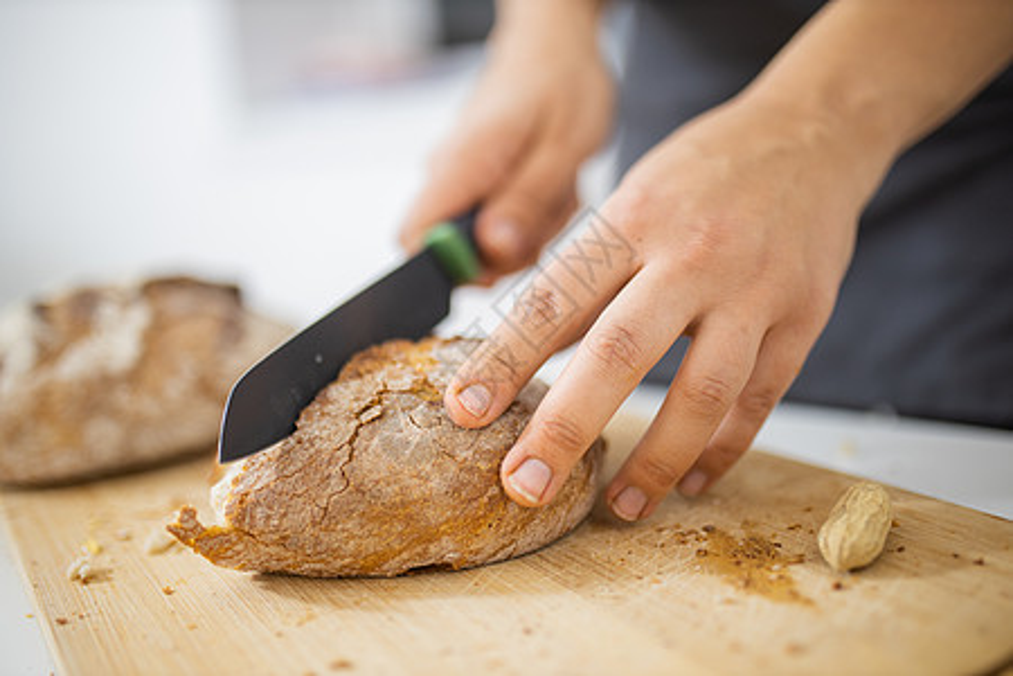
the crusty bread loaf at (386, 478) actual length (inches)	6.1
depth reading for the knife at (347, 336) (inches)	20.3
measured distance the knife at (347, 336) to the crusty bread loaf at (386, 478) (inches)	3.1
